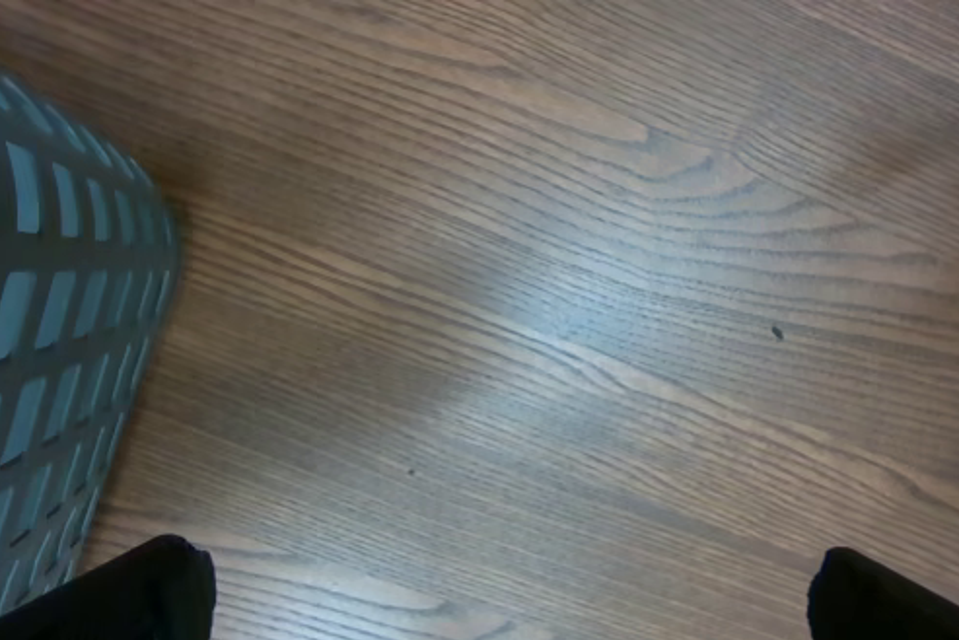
Where is the grey basket at (30, 251) relative to my fingertips, in my own frame in cm? Format: JSON Use signs: + is right and down and forward.
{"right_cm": -12.4, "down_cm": -2.4, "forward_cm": 8.7}
